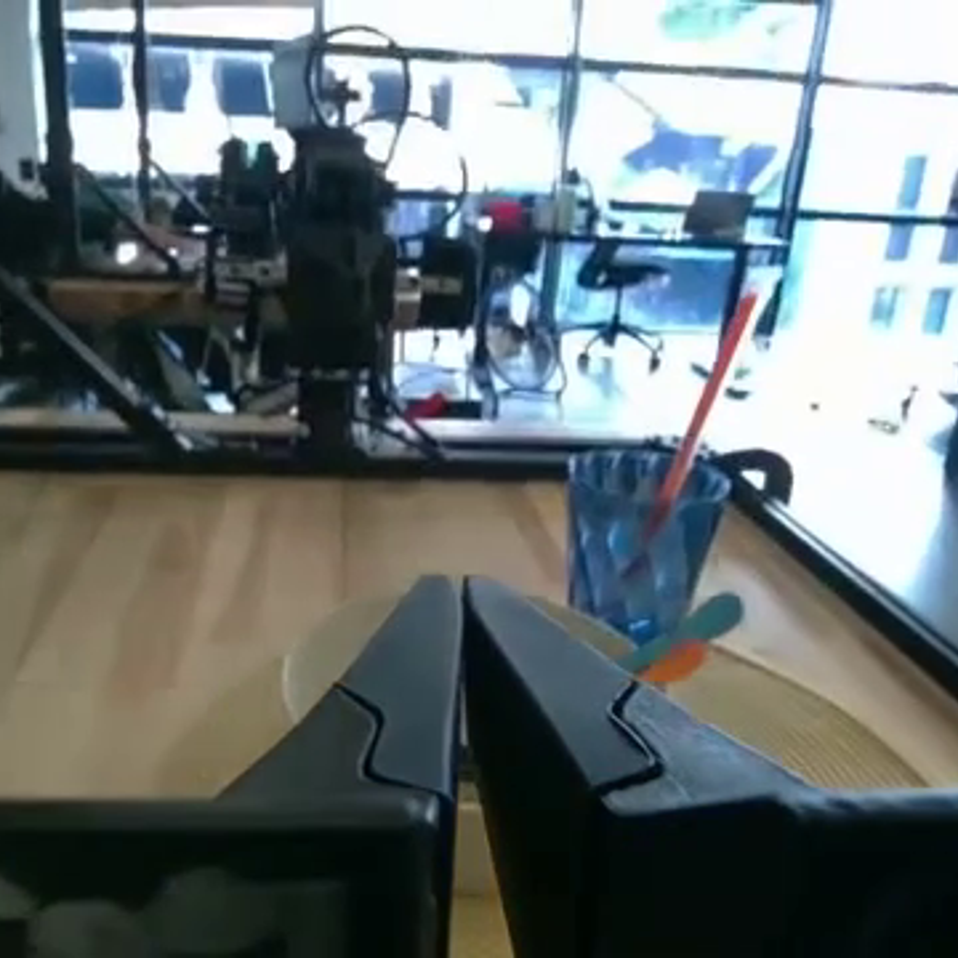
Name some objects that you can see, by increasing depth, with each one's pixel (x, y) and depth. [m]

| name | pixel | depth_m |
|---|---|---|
| teal spoon | [717, 616] | 0.391 |
| orange spoon | [687, 658] | 0.392 |
| red straw | [682, 461] | 0.426 |
| blue plastic cup | [613, 496] | 0.463 |
| woven round placemat | [751, 703] | 0.480 |
| computer monitor | [711, 214] | 4.170 |
| black office chair | [600, 270] | 4.229 |

